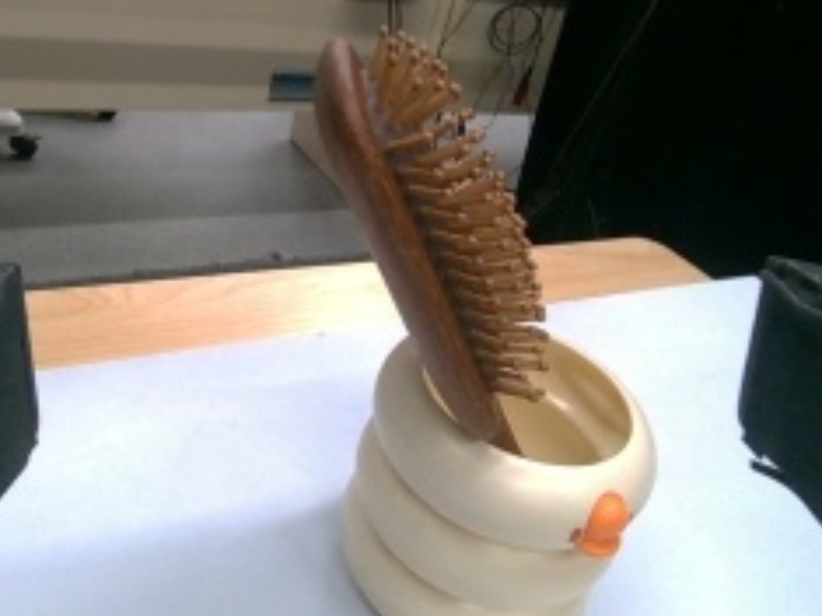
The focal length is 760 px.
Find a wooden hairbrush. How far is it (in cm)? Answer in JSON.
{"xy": [424, 183], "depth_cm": 19.5}
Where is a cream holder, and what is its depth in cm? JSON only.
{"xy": [484, 526], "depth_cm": 24.6}
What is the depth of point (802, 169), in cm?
132.8
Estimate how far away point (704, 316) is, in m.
0.546
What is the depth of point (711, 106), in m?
1.470
